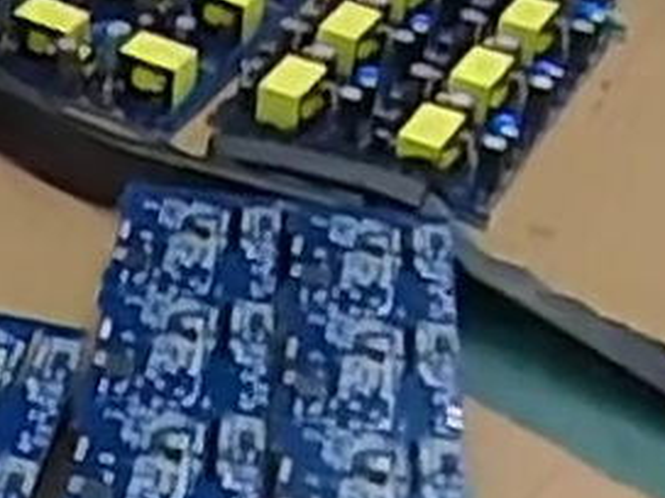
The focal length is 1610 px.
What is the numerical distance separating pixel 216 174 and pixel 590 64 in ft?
0.562

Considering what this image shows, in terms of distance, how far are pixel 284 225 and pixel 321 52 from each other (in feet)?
0.321

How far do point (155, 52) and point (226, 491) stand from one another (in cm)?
18.5

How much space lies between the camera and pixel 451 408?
416mm

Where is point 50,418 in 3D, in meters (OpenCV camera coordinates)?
(-0.069, 0.042, 0.396)

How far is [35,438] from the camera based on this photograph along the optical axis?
39.0 centimetres

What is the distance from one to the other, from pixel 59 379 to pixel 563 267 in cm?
33.4

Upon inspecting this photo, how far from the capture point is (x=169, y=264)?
1.457 feet

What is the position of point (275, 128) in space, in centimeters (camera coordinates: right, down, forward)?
(-1.8, -3.8, 51.1)

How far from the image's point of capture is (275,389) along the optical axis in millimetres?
411

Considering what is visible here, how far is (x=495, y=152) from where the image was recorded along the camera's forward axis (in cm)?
50.5

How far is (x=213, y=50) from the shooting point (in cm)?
55.1

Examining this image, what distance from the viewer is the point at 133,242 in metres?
0.447

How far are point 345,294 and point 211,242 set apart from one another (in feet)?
0.135

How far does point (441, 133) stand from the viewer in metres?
0.507

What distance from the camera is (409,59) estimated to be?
0.548 meters

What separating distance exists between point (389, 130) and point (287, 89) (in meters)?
0.035

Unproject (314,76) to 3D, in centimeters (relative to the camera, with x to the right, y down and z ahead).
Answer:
(-0.6, -5.6, 52.0)

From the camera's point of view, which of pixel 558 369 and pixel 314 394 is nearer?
pixel 314 394
